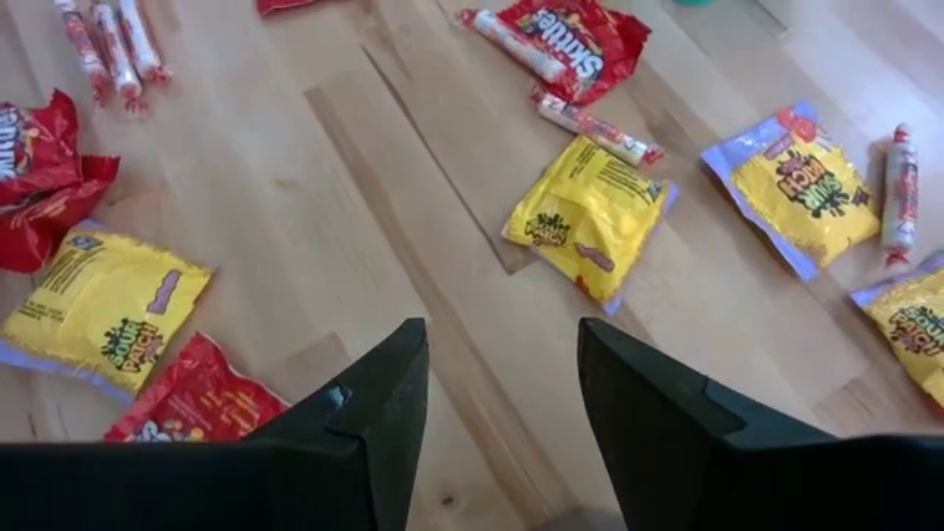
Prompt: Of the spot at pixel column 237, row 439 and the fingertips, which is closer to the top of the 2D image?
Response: the fingertips

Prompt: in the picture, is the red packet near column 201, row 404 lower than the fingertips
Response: yes

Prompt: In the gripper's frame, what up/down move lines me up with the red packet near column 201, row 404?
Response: down 80 mm

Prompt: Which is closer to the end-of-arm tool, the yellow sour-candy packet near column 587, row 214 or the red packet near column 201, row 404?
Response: yellow sour-candy packet

